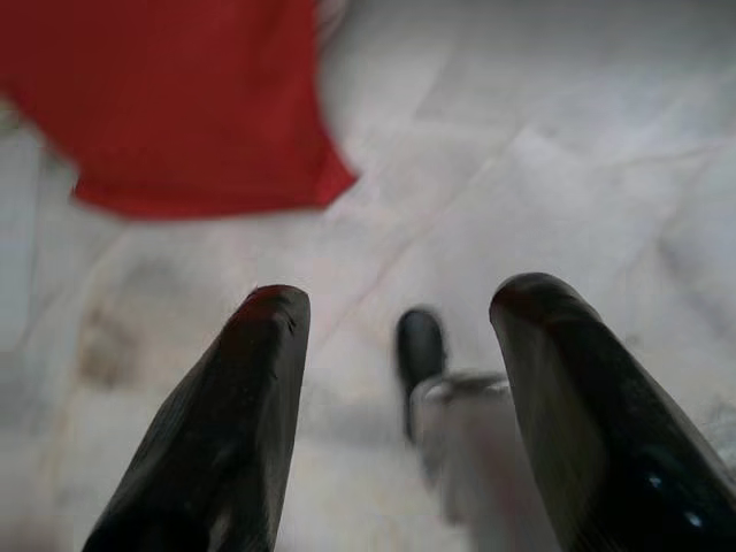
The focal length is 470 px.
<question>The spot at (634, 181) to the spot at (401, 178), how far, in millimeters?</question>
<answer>That's roughly 349 millimeters.</answer>
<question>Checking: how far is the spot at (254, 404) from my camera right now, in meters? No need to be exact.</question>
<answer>I'd say 0.06 meters.</answer>
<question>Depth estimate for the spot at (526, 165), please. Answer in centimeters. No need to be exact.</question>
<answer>I'd say 70 centimeters.</answer>
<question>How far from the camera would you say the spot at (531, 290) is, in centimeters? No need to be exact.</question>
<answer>The spot at (531, 290) sits about 9 centimeters away.</answer>
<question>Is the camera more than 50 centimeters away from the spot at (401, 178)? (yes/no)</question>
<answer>Yes</answer>
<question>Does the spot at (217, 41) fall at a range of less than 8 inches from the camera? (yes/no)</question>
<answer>No</answer>
